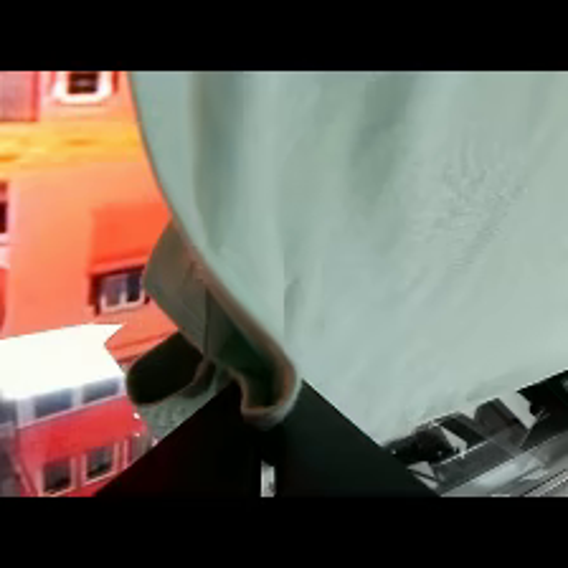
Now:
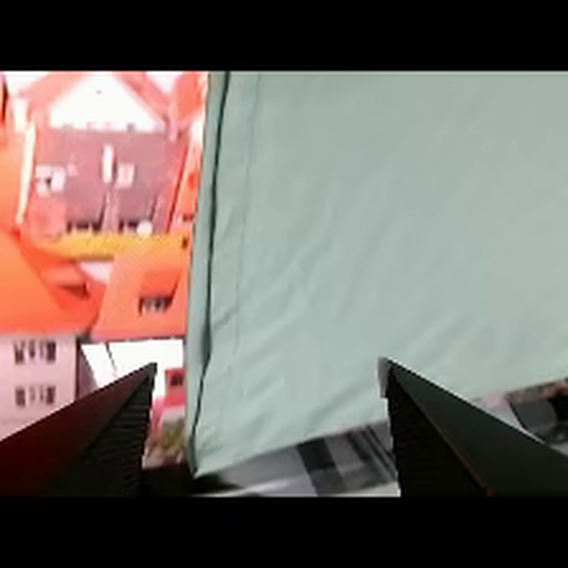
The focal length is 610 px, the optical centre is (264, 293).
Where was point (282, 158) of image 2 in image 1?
out of view
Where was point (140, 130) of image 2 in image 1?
out of view
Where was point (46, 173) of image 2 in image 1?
out of view
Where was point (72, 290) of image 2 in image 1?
out of view
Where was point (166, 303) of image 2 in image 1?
out of view
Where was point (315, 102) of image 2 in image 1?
out of view
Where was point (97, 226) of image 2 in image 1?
out of view
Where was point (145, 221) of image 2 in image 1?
out of view
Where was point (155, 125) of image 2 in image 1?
out of view
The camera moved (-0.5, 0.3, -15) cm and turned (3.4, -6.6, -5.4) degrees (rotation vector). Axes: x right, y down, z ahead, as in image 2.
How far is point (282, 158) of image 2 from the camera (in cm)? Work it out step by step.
Match in image 1: out of view, so can't triangulate
Depth by eye ≈ 27.2 cm
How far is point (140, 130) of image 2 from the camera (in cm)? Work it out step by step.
Match in image 1: out of view, so can't triangulate
Depth by eye ≈ 24.2 cm
